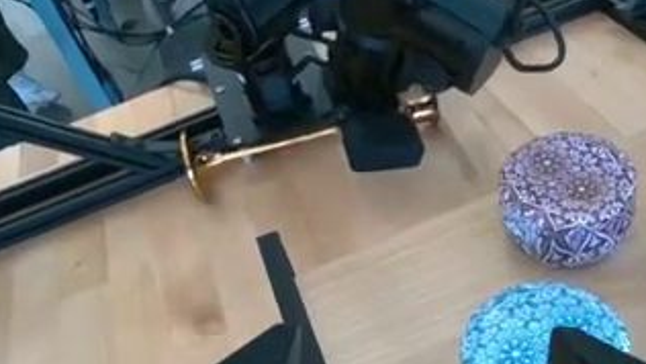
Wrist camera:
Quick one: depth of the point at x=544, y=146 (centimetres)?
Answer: Around 31.6 cm
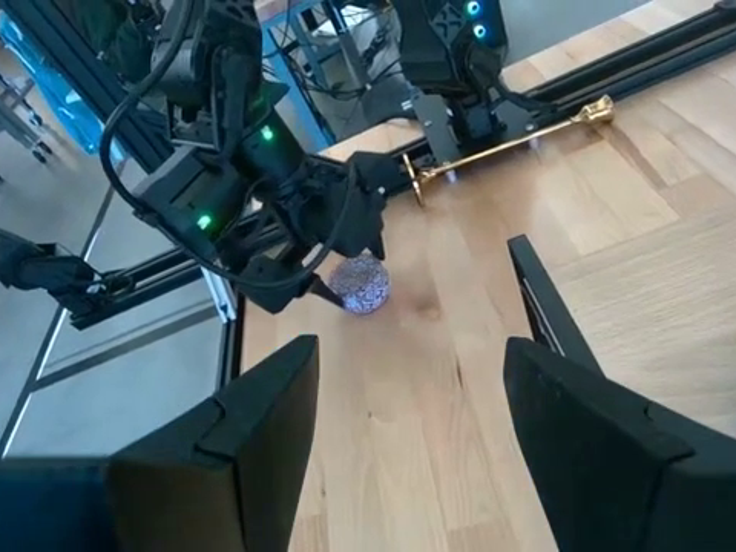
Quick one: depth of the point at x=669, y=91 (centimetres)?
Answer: Around 57.1 cm
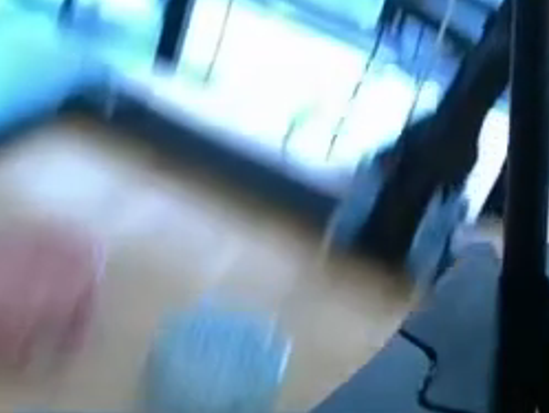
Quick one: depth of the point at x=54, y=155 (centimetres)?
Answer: Around 76.8 cm
